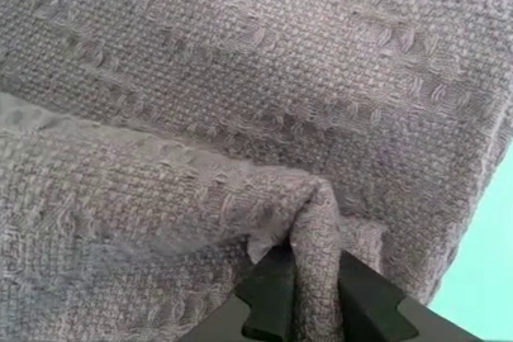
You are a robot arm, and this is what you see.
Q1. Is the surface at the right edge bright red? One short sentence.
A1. No, it is a light turquoise.

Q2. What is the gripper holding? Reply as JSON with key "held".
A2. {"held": "gray woven cloth"}

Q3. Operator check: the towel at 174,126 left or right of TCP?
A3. left

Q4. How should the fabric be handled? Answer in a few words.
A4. Pinch a fold and lift gently.

